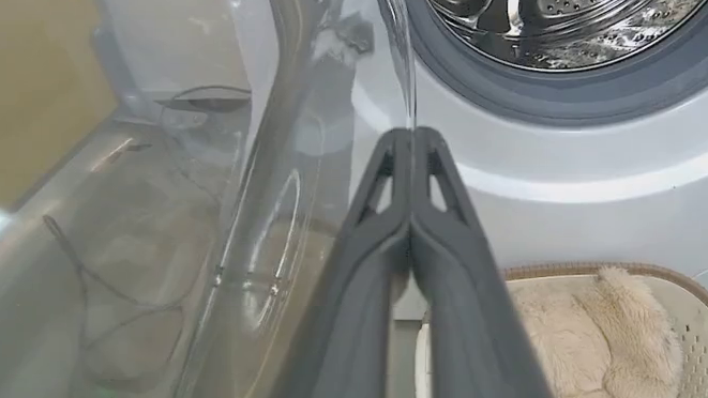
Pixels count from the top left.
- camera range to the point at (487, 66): 46.0 cm.
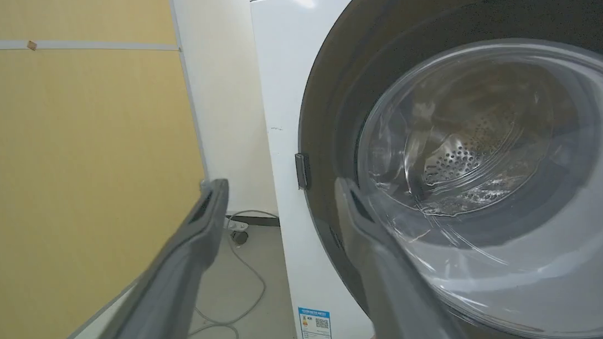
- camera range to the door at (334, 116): 40.1 cm.
